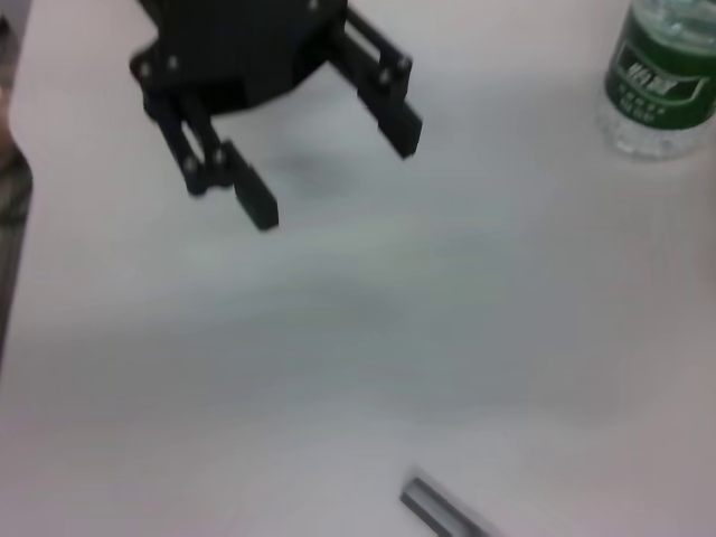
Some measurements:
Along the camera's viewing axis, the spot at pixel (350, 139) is 15.5 in out.
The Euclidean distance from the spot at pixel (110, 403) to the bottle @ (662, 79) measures 11.9 in.
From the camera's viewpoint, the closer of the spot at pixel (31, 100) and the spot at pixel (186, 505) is the spot at pixel (186, 505).
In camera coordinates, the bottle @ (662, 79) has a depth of 12.6 in.
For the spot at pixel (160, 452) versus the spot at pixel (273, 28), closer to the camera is the spot at pixel (273, 28).
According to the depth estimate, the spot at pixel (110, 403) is 12.8 in from the camera.
